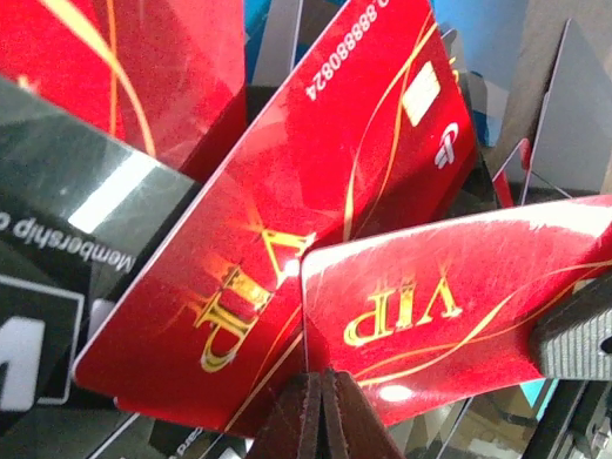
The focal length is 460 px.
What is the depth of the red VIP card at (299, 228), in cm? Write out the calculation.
Actual size ~ 8.6 cm
Opposite edges: (154, 415), (442, 46)
Size in pixels = sqrt((442 - 154)**2 + (415 - 46)**2) = 468 px
Distance = focal length * actual size / size in pixels = 460 * 8.6 / 468 = 8.5 cm
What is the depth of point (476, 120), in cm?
12.6
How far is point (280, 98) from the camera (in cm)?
7.0
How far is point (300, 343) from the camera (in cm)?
8.9
